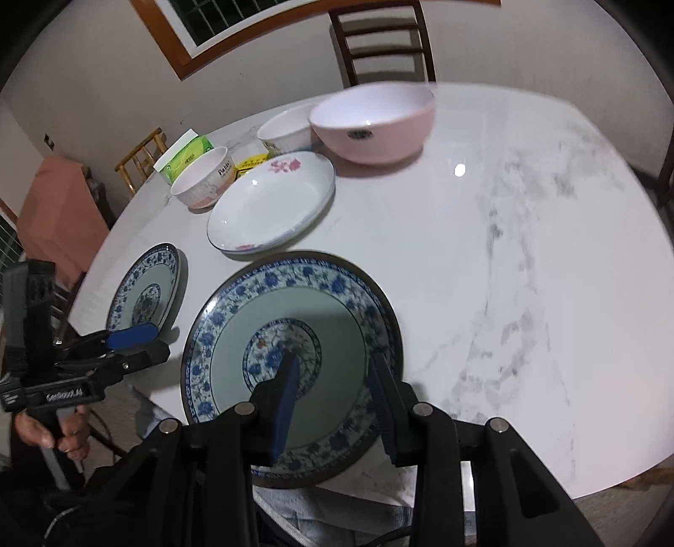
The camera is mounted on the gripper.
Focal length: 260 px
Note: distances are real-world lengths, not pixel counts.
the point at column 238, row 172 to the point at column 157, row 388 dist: 0.366 meters
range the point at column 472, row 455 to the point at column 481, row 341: 0.121 meters
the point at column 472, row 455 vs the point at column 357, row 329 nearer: The point at column 472, row 455
